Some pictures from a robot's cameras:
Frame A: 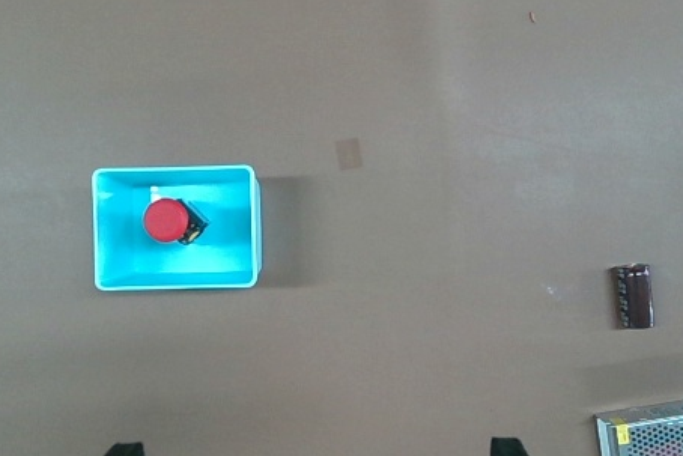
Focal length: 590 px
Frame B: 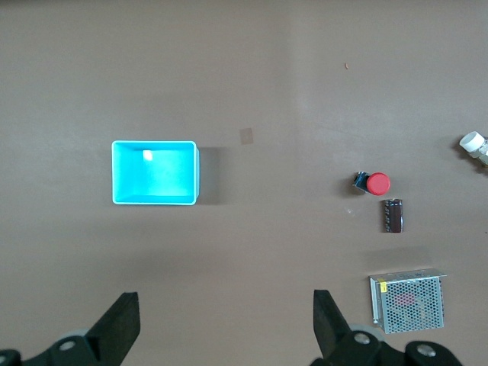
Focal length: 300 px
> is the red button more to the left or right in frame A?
left
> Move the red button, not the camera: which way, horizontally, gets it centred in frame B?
left
